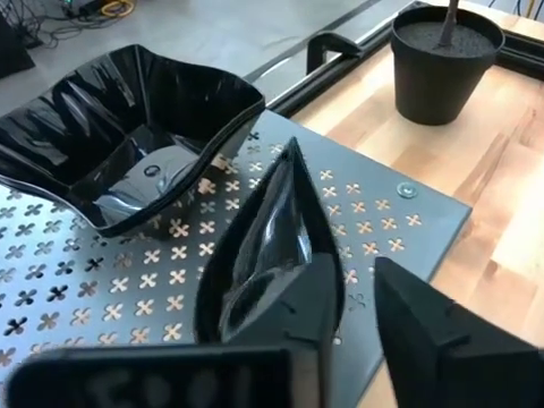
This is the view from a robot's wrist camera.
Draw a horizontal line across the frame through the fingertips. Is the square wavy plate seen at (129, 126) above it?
Yes.
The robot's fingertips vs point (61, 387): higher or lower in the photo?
Higher.
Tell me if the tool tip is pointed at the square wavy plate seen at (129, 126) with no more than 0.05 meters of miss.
No.
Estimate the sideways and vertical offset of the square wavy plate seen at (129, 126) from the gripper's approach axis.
10.8 centimeters left and 3.1 centimeters up.
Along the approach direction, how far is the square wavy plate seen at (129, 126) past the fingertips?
9.0 centimeters.
